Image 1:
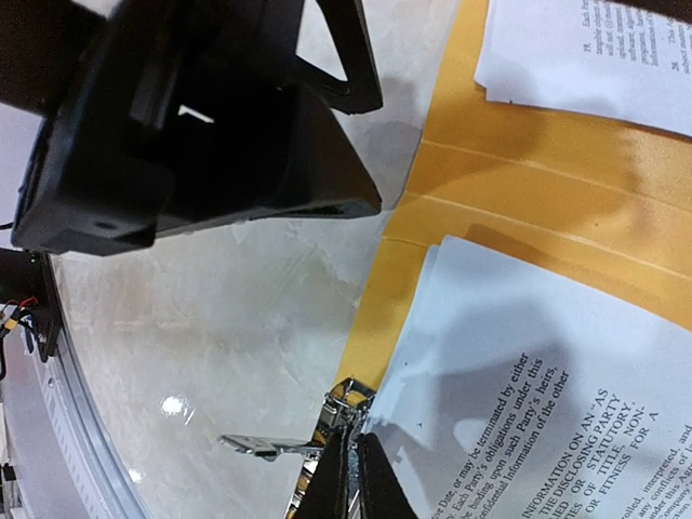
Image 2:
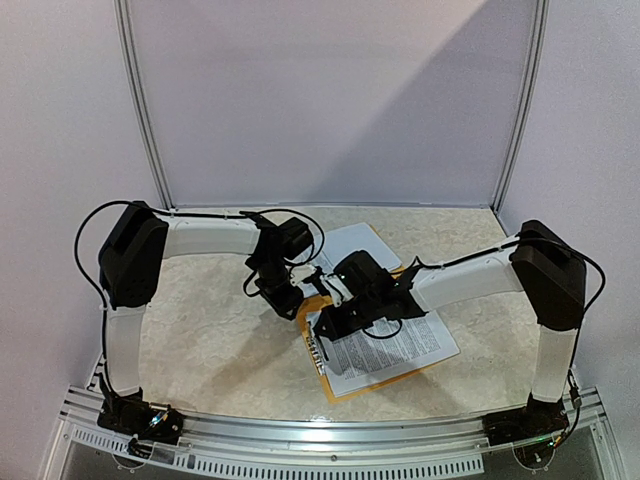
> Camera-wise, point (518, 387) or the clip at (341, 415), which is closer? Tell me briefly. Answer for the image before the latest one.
It looks like point (518, 387) is nearer.
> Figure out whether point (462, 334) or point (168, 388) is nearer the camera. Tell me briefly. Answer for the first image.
Point (462, 334) is closest.
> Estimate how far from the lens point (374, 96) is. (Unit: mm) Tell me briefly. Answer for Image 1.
About 126 mm.
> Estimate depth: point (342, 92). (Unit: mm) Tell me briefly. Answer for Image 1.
Close to 127 mm.
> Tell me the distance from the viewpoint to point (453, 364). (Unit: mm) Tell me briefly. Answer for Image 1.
Somewhere near 105 mm.
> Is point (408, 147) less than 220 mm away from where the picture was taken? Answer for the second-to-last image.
Yep.
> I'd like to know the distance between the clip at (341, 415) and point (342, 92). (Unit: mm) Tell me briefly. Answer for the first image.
Roughly 117 mm in a straight line.
